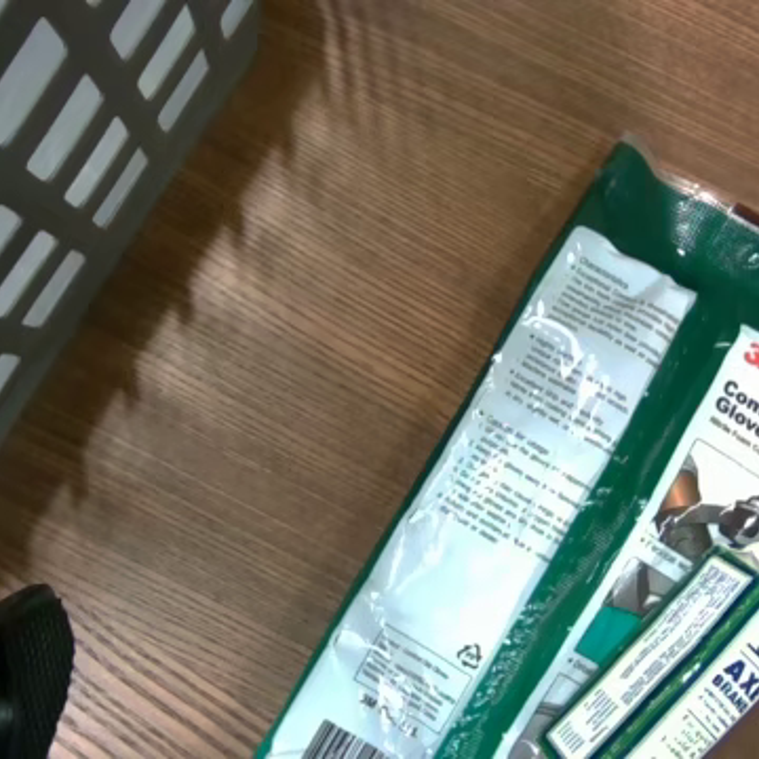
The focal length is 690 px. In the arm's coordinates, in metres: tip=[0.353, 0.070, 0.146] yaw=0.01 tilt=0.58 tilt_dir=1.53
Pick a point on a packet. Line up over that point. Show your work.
Packet: pixel (475, 599)
Spot straight below the gripper: (413, 529)
Offset right in the picture ≈ 0.022 m
Offset up in the picture ≈ -0.023 m
Picture right, in the arm's axes = (cos(yaw), sin(yaw)) = (cos(0.01), sin(0.01)) = (1.000, 0.010)
Picture up, in the arm's axes = (-sin(yaw), cos(yaw)) = (-0.010, 1.000)
Move = offset right × picture right + offset up × picture up = 0.022 × (1.000, 0.010) + (-0.023) × (-0.010, 1.000) = (0.022, -0.023) m
New position = tip + move = (0.353, 0.070) + (0.022, -0.023) = (0.375, 0.047) m
Distance to move = √(0.022² + (-0.023)²) = 0.032 m
Lined up before moving (within 0.02 m)? 0.032 ≥ 0.02, so no
